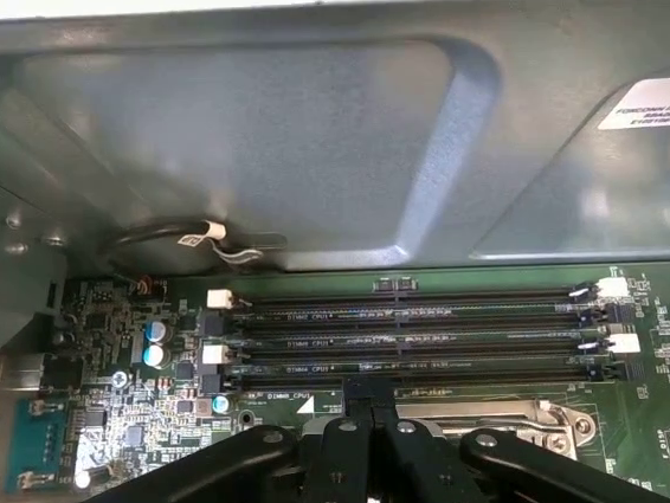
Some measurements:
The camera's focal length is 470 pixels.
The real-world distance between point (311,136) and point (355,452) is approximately 0.070 m.
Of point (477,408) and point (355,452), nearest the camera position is point (355,452).
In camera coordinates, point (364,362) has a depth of 0.181 m.
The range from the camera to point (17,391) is 0.167 m.
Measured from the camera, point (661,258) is 0.190 m away.
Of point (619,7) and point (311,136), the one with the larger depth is point (311,136).
